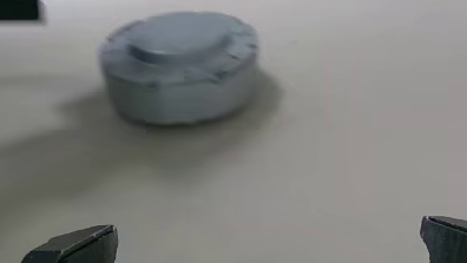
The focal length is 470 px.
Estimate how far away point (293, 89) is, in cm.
26.9
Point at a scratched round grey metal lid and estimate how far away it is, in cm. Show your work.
Position in the image: (183, 67)
Edge pixels: (103, 68), (257, 68)
Apparent span = 257 - 103 = 154 px
Actual span ≈ 8.4 cm
Distance = focal length * actual span / apparent span = 470 * 8.4 / 154 = 25.6 cm
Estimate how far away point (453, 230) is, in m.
0.090
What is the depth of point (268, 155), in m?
0.231
